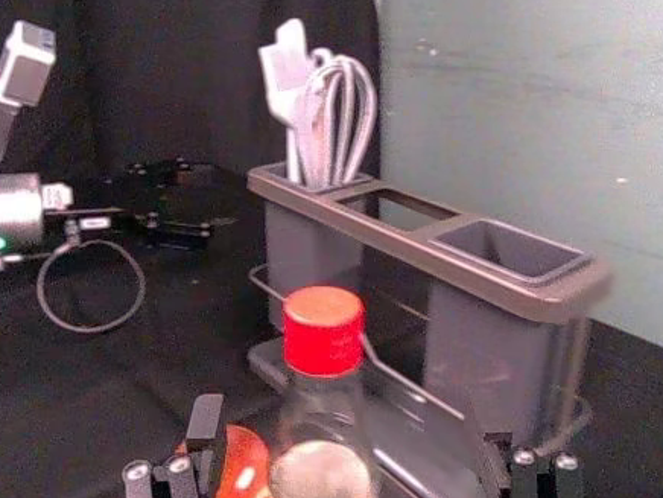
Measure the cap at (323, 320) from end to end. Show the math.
True span: about 3.5 cm
Opposite edges: (323, 287), (323, 375)
Span in the image = 375 - 287 = 88 px
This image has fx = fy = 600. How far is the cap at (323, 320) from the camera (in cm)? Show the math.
Depth = focal length * true span / span in the image = 600 * 3.5 / 88 = 23.9 cm
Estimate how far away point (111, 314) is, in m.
0.542
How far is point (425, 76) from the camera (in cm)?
99.4
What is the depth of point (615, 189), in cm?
80.0
